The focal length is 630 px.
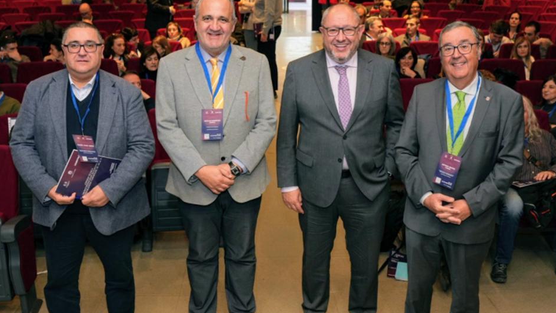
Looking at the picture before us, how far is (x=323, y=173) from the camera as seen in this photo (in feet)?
8.67

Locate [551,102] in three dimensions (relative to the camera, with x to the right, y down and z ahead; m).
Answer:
(2.03, -0.40, 4.66)

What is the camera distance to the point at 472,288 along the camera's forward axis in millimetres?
2536

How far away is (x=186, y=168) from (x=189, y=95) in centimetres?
30

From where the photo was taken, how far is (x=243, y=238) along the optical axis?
275 centimetres

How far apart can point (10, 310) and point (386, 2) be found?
9189 millimetres

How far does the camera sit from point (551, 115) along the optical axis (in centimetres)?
465

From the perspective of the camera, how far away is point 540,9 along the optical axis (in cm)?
1226

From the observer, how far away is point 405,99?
5.11 meters

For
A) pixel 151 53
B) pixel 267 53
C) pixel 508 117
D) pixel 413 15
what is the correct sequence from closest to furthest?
pixel 508 117 → pixel 151 53 → pixel 267 53 → pixel 413 15

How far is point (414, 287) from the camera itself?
8.57 ft

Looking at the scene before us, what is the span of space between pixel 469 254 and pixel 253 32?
5.43 metres

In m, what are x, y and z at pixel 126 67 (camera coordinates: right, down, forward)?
(-1.55, -0.90, 6.45)

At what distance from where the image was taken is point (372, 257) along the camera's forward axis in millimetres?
2777

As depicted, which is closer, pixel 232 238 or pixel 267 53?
pixel 232 238

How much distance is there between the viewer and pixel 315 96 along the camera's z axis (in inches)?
103

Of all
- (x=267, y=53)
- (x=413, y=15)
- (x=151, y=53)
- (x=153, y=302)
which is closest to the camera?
(x=153, y=302)

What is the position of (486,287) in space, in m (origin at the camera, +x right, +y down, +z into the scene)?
(1.15, 0.73, 3.46)

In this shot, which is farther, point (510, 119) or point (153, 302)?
point (153, 302)

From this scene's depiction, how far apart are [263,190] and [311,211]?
0.23 m

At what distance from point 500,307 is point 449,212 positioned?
1159 millimetres

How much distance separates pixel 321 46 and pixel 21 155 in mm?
10013

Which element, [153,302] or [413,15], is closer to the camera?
[153,302]
